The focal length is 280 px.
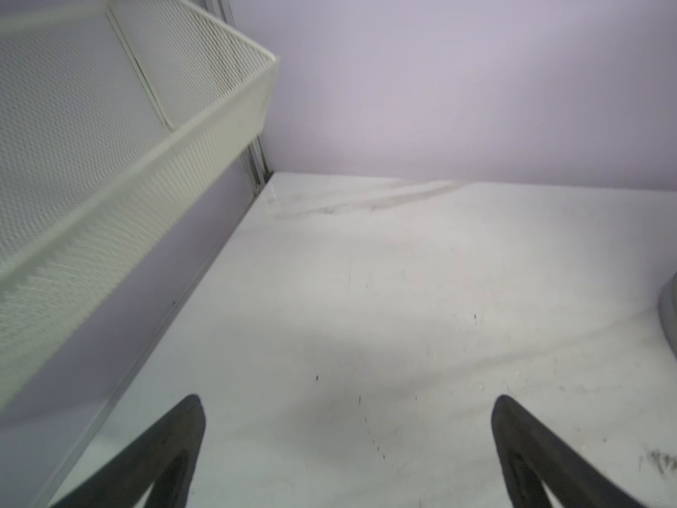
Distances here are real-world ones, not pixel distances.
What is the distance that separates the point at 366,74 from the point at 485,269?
0.279m

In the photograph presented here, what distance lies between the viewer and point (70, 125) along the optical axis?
213 mm

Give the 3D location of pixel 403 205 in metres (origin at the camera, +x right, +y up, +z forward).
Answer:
(0.089, 0.063, 0.388)

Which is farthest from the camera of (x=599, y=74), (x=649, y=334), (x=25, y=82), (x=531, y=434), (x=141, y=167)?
(x=599, y=74)

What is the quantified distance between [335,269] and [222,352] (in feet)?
0.446

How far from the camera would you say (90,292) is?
0.452 feet

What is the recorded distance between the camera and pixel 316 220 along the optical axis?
1.266 feet

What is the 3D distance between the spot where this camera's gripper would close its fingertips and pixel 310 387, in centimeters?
15.8

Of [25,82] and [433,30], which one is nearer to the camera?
[25,82]

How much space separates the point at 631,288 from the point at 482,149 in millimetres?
231

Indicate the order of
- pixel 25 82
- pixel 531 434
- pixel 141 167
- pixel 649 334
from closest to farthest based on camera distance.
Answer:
pixel 531 434
pixel 141 167
pixel 25 82
pixel 649 334

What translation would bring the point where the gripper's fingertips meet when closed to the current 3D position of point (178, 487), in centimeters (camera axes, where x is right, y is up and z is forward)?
(-4.9, -1.3, -1.0)

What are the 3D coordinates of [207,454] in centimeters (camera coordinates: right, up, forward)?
(-9.6, -13.9, 21.8)

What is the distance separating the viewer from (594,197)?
13.94 inches

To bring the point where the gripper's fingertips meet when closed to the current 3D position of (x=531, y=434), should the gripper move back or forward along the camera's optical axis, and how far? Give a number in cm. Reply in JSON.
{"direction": "back", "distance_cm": 2.0}

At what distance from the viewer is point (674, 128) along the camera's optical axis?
0.323 m

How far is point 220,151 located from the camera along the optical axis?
20.3 centimetres

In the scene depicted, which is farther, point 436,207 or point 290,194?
point 290,194

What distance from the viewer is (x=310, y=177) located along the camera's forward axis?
1.506 feet

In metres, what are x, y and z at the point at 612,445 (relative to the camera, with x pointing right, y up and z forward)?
(0.188, -0.122, 0.189)

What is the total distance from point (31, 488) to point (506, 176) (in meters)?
0.582

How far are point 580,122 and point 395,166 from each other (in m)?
0.241

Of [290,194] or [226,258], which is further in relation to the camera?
[290,194]

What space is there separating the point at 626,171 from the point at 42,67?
0.608m

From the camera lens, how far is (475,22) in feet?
1.024

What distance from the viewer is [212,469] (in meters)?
0.212

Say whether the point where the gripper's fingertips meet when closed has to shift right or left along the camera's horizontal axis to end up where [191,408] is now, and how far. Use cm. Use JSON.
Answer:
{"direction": "left", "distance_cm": 4.8}
